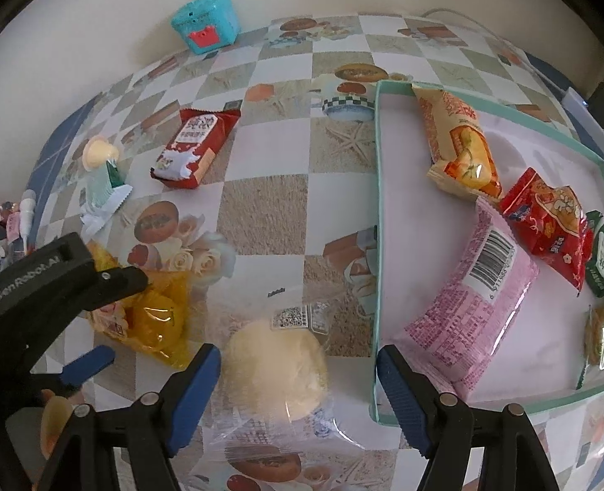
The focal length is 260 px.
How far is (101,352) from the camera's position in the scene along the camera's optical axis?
0.492ft

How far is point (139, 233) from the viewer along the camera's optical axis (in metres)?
0.196

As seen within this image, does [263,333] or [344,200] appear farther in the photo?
[344,200]

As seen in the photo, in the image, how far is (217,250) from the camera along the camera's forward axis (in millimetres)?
175

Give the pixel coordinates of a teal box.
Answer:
(204,22)

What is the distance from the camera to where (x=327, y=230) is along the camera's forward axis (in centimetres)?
16.6

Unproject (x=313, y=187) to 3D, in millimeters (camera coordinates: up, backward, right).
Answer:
(41, -178, 8)

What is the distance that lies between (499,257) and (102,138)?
0.390 metres

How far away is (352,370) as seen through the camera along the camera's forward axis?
0.444 feet

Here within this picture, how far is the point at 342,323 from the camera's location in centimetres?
14.6

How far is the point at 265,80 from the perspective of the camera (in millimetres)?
232

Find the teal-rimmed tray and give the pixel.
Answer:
[377, 242]

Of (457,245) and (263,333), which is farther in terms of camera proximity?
(457,245)

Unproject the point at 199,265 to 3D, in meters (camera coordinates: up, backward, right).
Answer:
(-0.013, -0.174, -0.073)

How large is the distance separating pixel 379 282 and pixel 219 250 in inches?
4.33

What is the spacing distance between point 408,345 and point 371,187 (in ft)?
0.350

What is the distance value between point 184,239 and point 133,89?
362mm

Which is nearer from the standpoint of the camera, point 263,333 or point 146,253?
point 263,333

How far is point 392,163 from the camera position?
0.561ft
